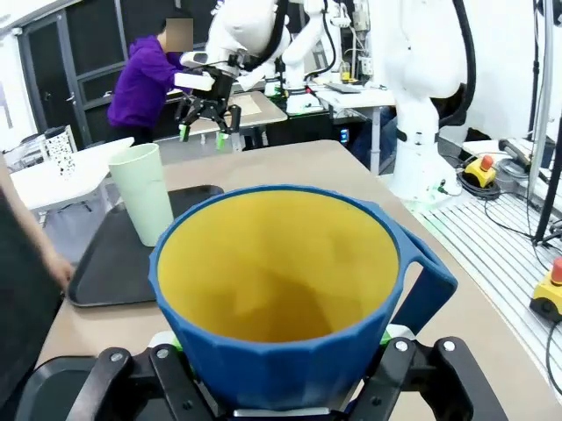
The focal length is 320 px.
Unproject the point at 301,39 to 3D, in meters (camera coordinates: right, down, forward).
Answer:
(0.116, -0.965, 1.554)

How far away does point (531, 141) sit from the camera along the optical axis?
1062 millimetres

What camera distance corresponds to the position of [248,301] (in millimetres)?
141

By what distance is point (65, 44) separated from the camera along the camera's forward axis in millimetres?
3295

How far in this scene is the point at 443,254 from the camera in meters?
0.420

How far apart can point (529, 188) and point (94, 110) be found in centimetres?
485.1

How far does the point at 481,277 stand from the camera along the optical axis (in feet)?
1.755

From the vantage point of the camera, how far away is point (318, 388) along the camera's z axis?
0.077 m

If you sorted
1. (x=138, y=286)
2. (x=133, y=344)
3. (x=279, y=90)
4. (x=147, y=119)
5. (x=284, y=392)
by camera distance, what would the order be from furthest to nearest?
1. (x=279, y=90)
2. (x=147, y=119)
3. (x=138, y=286)
4. (x=133, y=344)
5. (x=284, y=392)

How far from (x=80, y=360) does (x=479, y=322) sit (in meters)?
0.470

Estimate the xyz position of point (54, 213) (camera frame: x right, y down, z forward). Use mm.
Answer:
(-2259, -20, 2635)

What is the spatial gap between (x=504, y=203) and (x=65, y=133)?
1.371 metres

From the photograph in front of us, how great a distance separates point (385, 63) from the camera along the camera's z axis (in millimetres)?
724

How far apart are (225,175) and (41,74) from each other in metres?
4.654

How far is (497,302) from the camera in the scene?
0.474m

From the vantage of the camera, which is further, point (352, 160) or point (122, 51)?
point (122, 51)

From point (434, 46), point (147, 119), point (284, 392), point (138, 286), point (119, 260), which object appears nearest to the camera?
point (284, 392)

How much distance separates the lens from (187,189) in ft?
2.202

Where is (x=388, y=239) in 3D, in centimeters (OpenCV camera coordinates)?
(3.6, 0.8, 10.1)

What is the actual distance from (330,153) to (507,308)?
0.555 metres

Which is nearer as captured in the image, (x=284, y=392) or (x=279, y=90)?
(x=284, y=392)

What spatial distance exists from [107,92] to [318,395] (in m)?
4.856

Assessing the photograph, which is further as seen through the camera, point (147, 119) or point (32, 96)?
point (32, 96)
